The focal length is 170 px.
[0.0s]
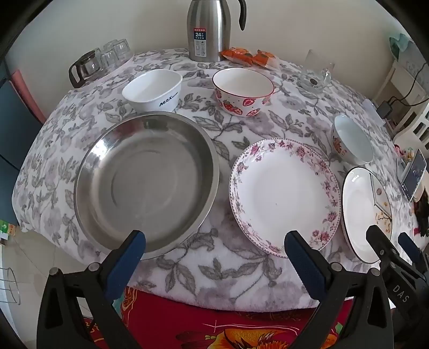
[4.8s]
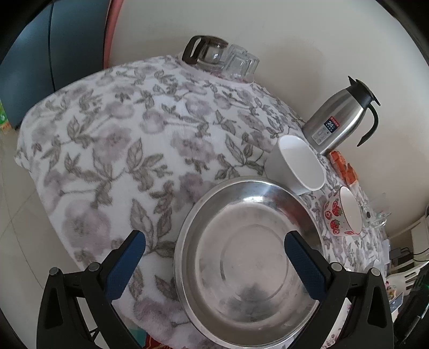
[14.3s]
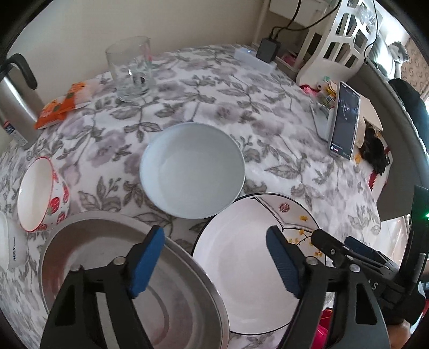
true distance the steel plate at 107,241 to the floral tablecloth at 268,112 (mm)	330
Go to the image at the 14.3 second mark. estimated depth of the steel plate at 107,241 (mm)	145
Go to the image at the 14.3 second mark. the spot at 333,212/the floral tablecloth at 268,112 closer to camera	spot at 333,212
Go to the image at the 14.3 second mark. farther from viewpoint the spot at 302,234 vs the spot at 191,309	spot at 302,234
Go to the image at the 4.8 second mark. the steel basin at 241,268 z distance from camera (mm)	190
